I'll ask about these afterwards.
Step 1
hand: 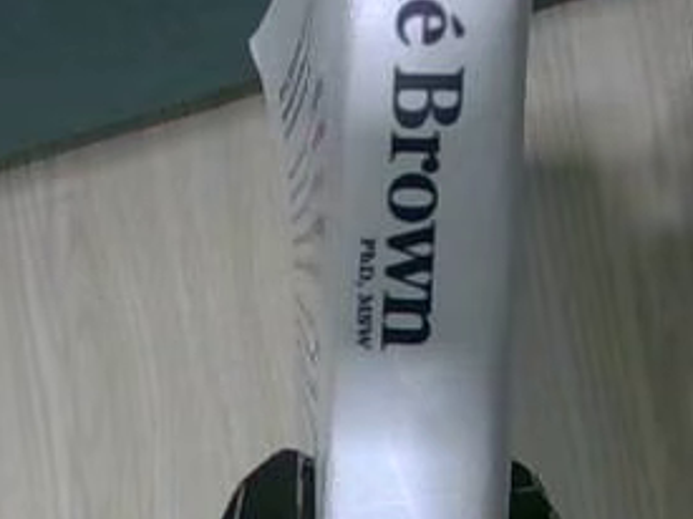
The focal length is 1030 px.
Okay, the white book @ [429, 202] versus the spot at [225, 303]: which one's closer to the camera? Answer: Between the white book @ [429, 202] and the spot at [225, 303], the one more in the foreground is the white book @ [429, 202].
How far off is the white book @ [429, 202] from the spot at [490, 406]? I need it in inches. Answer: The vector from the spot at [490, 406] to the white book @ [429, 202] has a length of 0.6in.
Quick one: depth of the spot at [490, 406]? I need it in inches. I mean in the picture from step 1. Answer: As far as I can tell, the spot at [490, 406] is 2.7in from the camera.
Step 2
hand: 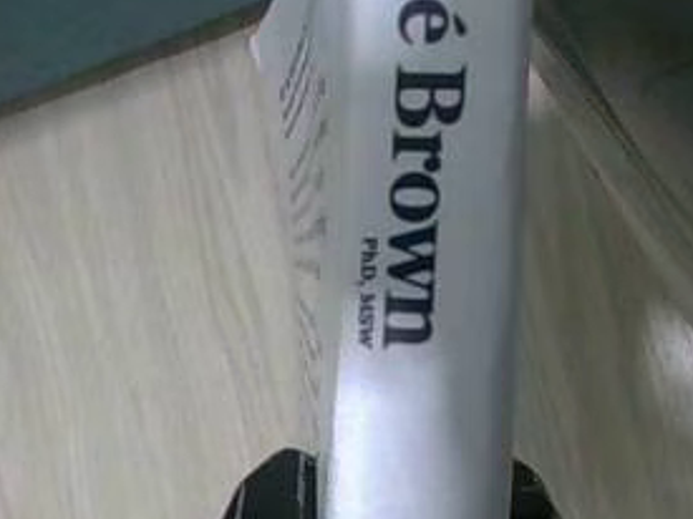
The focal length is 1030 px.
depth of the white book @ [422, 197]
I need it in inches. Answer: The distance from the camera to the white book @ [422, 197] is 2.7in.
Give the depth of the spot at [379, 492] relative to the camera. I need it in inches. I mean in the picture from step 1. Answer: The spot at [379, 492] lies at roughly 2.7in from the camera.
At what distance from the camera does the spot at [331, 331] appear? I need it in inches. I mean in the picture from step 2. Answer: The camera is separated from the spot at [331, 331] by 2.8in.
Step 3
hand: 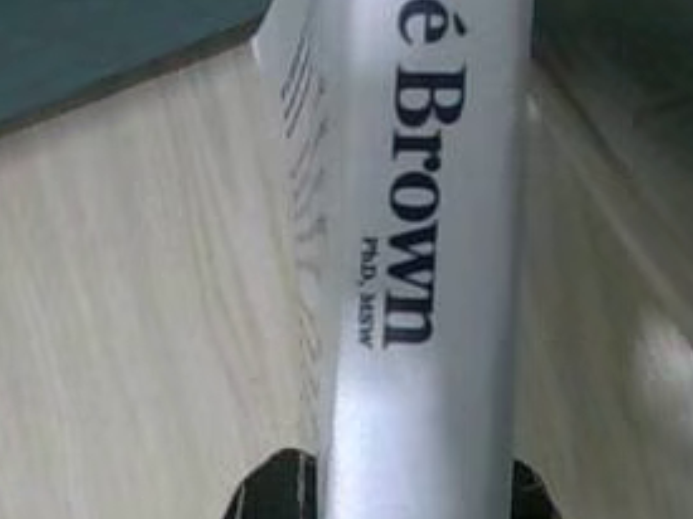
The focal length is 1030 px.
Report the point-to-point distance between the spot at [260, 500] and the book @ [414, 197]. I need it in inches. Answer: Measured point to point, the spot at [260, 500] and the book @ [414, 197] are 1.3in apart.
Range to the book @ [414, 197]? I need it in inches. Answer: The book @ [414, 197] has a depth from the camera of 2.7in.
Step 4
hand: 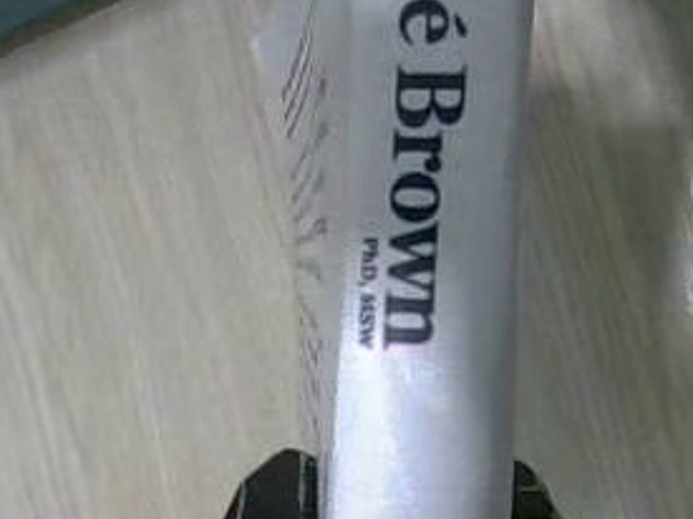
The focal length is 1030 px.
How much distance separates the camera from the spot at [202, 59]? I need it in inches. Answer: The distance from the camera to the spot at [202, 59] is 19.2in.
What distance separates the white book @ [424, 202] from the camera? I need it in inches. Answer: From where the picture was taken, the white book @ [424, 202] is about 2.7in away.
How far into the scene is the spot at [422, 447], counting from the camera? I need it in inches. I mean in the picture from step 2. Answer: Relative to the camera, the spot at [422, 447] sits at a depth of 2.6in.
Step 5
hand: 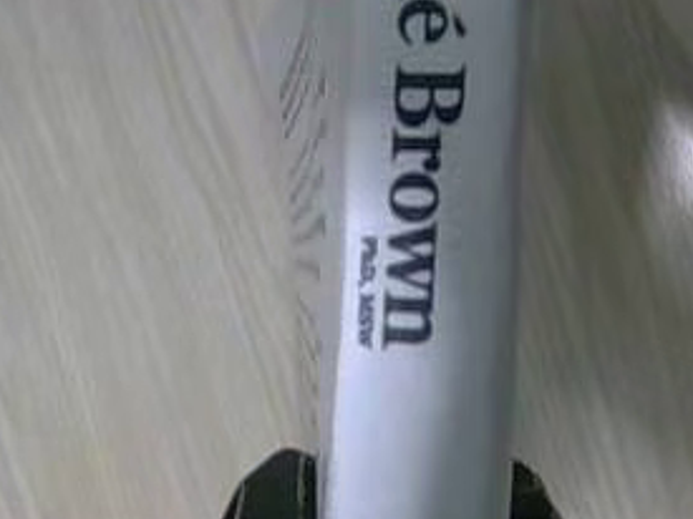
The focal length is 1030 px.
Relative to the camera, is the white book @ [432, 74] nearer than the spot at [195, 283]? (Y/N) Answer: Y
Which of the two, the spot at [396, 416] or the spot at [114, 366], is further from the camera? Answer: Comparing the spot at [114, 366] and the spot at [396, 416], the more distant object is the spot at [114, 366].
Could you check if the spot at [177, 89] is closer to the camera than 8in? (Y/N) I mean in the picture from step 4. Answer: N
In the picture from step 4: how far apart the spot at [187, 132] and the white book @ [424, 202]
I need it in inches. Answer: Measured in 3D, the distance from the spot at [187, 132] to the white book @ [424, 202] is 17.2in.
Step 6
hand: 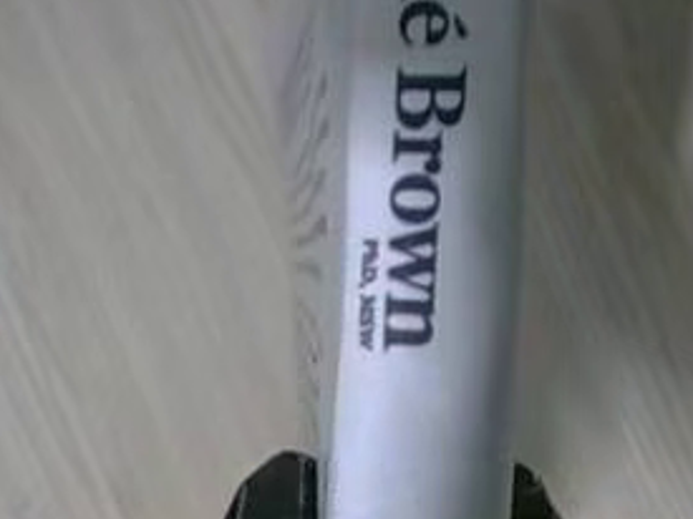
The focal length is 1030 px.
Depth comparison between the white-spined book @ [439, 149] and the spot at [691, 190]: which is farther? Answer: Of the white-spined book @ [439, 149] and the spot at [691, 190], the one sitting further away is the spot at [691, 190].
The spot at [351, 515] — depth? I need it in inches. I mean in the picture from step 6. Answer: The range from the camera to the spot at [351, 515] is 2.8in.
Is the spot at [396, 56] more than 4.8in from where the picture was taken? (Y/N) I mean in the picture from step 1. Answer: N
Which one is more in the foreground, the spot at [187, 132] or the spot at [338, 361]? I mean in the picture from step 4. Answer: Of the two, the spot at [187, 132] and the spot at [338, 361], the one nearest the camera is the spot at [338, 361].
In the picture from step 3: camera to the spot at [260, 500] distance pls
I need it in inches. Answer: In camera coordinates, the spot at [260, 500] has a depth of 3.4in.
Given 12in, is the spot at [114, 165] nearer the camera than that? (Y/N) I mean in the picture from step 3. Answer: N
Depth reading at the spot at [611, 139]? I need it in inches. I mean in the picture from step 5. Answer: The spot at [611, 139] has a depth from the camera of 16.4in.
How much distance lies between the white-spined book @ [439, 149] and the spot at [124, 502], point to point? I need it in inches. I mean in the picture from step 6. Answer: Measured in 3D, the distance from the white-spined book @ [439, 149] to the spot at [124, 502] is 19.7in.
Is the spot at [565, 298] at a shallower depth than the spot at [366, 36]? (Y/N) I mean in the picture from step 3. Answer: N
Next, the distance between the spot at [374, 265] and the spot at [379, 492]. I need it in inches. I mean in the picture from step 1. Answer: distance from the spot at [374, 265] to the spot at [379, 492] is roughly 0.6in
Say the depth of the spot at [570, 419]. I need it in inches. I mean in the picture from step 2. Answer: The distance between the lens and the spot at [570, 419] is 17.5in.
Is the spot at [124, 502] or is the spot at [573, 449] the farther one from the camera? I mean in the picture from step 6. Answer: Between the spot at [124, 502] and the spot at [573, 449], the object deeper in the scene is the spot at [124, 502].
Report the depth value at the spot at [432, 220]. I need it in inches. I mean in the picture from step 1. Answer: The camera is separated from the spot at [432, 220] by 2.7in.
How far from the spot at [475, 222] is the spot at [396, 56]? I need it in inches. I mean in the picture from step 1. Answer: The actual distance between the spot at [396, 56] and the spot at [475, 222] is close to 0.5in.
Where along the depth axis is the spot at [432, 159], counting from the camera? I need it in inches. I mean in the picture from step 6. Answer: The estimated depth of the spot at [432, 159] from the camera is 2.7in.
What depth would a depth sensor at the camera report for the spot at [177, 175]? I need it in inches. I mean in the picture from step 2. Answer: The picture puts the spot at [177, 175] at a depth of 19.0in.
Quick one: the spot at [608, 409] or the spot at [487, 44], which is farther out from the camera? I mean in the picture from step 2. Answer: Between the spot at [608, 409] and the spot at [487, 44], the one that lies farther from the camera is the spot at [608, 409].
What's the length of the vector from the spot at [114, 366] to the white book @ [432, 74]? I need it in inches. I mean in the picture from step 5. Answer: From the spot at [114, 366] to the white book @ [432, 74] it is 17.3in.
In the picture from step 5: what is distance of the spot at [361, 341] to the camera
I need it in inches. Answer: Looking through the camera, the spot at [361, 341] is about 2.7in away.
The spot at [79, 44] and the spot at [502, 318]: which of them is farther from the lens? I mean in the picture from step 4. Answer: Of the spot at [79, 44] and the spot at [502, 318], the camera is farther from the spot at [79, 44].
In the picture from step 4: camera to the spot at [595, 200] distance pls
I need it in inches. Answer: The camera depth at the spot at [595, 200] is 17.7in.
